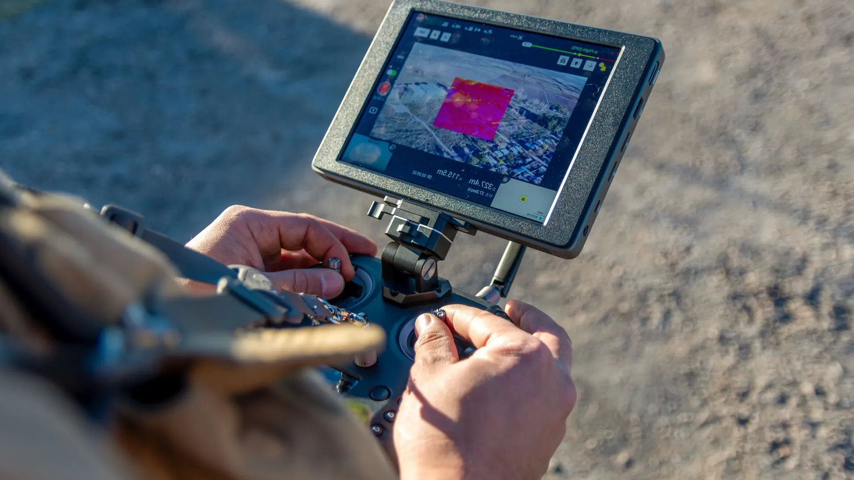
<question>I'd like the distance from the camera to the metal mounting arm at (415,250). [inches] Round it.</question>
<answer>26 in.</answer>
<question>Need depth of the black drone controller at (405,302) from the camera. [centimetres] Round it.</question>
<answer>67 cm.</answer>
